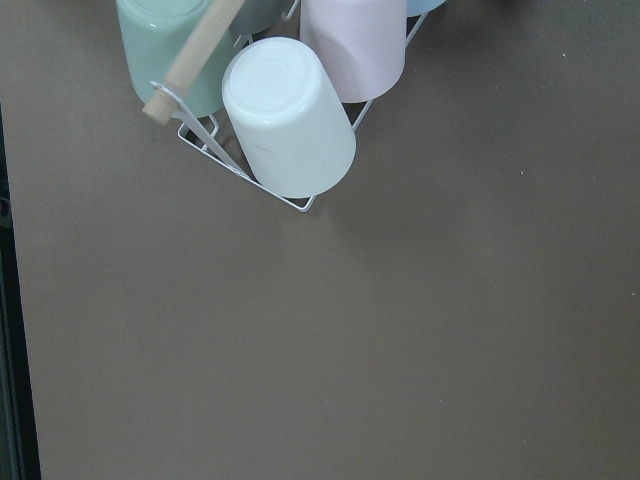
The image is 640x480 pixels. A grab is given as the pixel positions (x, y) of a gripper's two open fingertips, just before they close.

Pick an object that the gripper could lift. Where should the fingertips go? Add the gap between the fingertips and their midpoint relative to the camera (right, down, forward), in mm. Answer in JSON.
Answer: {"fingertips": [[224, 148], [354, 92]], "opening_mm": 84, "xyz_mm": [-18, -72, 275]}

